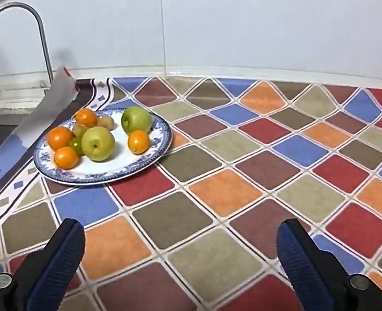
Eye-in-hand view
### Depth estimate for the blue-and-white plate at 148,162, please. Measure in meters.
0.382 m

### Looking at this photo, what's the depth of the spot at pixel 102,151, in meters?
0.387 m

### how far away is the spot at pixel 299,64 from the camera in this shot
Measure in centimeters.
55.2 cm

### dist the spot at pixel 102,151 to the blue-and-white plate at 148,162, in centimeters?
6.6 cm

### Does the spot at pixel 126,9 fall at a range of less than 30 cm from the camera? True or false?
false

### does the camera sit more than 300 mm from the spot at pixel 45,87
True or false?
true

